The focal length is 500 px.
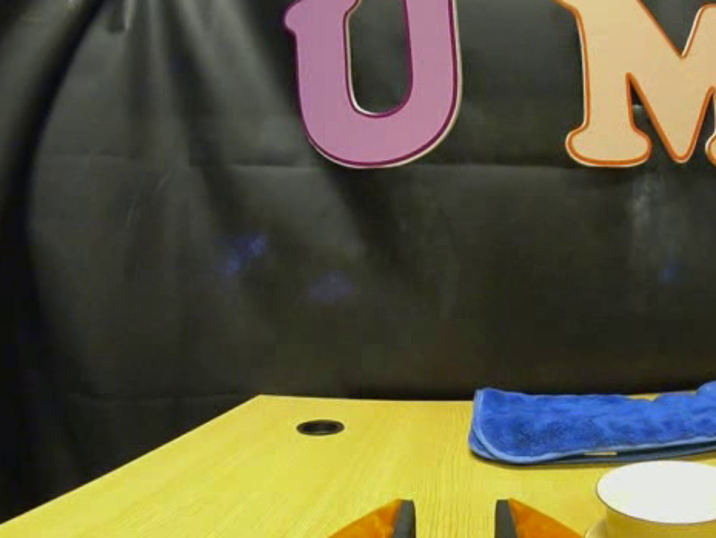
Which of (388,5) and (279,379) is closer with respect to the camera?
(388,5)

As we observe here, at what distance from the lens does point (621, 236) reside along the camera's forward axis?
536 mm

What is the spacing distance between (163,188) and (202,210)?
67 millimetres

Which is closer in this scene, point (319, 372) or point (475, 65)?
point (475, 65)

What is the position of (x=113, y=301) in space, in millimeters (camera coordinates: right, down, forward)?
(-336, 44, 611)

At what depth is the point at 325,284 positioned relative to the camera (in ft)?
2.118

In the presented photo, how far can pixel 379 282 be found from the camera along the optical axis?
2.061ft

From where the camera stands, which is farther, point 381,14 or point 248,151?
point 248,151

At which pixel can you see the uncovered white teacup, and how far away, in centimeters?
(673, 504), 18.1 centimeters

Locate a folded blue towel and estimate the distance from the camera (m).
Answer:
(638, 421), 0.349 m

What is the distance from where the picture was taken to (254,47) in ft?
2.137

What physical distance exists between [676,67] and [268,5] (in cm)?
58.7

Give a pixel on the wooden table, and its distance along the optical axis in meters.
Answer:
(168, 529), 0.264 meters

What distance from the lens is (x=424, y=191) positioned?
59.6 centimetres

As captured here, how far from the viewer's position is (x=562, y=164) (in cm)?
54.4

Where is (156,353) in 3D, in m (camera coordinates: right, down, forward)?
(-0.283, 0.126, 0.633)

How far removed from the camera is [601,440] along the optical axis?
1.131ft

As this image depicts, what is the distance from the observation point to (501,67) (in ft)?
1.818

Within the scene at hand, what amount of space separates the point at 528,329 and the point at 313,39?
20.74 inches

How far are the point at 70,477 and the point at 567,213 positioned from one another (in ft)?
2.612
